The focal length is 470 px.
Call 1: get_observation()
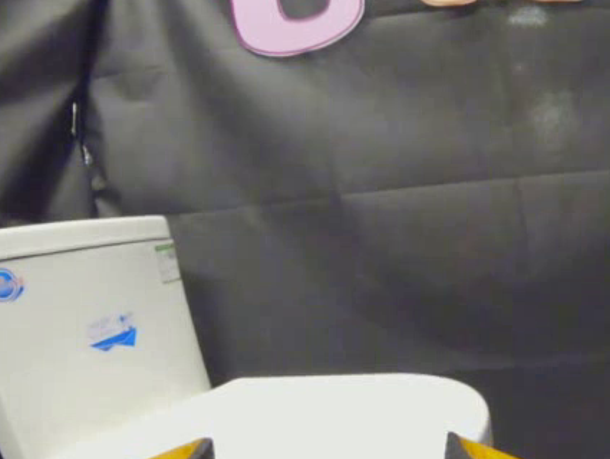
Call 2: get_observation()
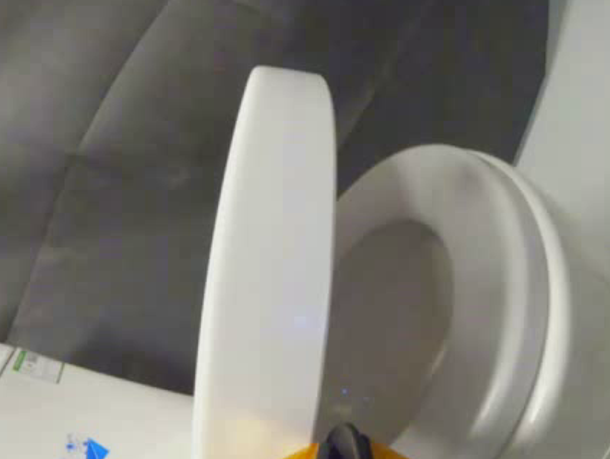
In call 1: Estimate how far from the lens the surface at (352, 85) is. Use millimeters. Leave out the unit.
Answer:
814
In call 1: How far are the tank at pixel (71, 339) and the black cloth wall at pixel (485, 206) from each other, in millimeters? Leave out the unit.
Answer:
669
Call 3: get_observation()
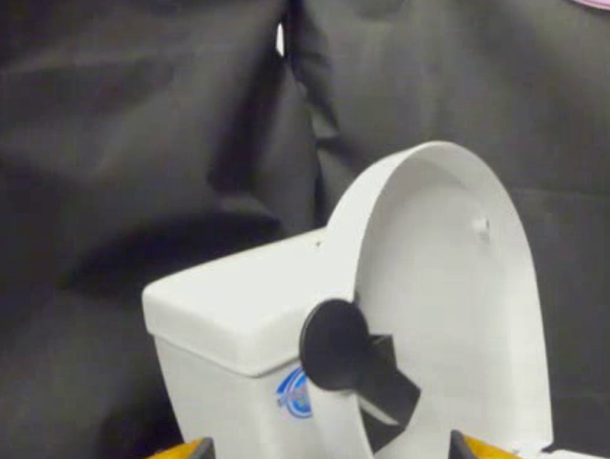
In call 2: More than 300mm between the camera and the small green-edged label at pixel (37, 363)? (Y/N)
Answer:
Y
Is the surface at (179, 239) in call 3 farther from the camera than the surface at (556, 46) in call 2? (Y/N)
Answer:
N
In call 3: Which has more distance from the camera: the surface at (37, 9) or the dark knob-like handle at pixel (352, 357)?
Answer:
surface at (37, 9)
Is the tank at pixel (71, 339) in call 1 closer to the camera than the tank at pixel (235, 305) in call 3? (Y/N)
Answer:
N
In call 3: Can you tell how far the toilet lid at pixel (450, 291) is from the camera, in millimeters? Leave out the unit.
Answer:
409
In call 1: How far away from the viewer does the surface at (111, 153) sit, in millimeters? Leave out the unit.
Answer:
917
